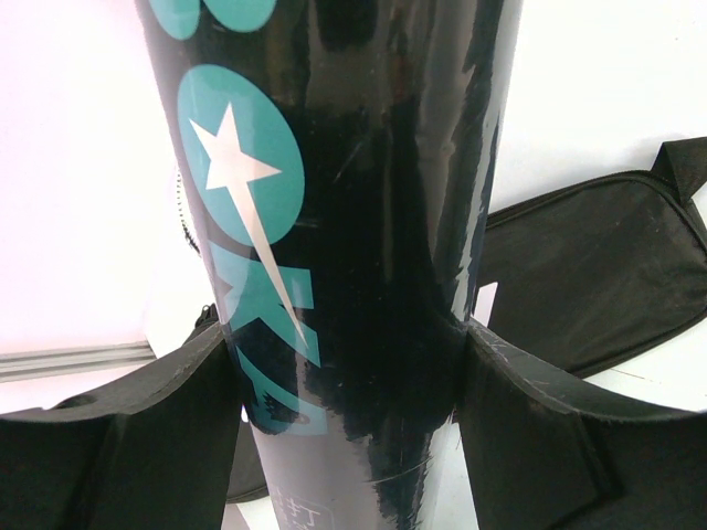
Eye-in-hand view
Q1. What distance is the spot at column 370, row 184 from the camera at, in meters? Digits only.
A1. 0.070

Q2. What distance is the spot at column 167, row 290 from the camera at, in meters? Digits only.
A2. 0.719

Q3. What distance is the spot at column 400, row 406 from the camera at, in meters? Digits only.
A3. 0.103

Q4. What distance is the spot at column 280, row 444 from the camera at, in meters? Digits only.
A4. 0.114

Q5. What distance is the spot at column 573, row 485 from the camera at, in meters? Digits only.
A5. 0.064

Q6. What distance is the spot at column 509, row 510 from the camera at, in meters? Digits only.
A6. 0.088

